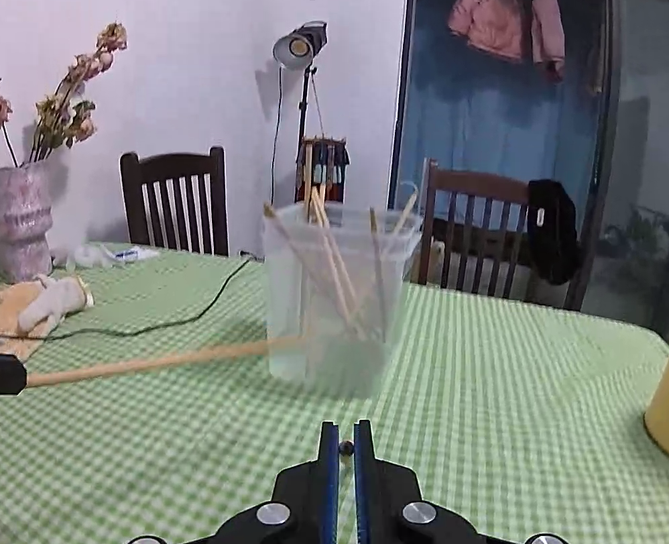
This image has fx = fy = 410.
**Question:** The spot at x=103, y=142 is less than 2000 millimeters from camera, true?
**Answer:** Yep.

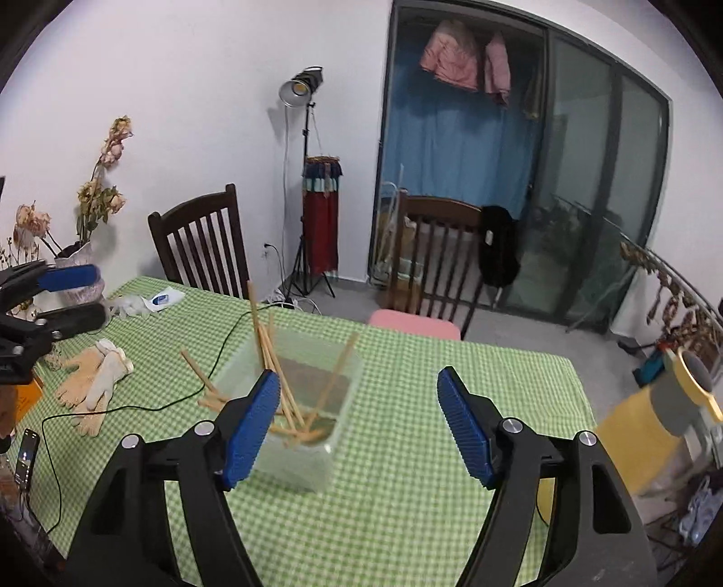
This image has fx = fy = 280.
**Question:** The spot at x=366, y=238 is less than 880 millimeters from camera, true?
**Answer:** Nope.

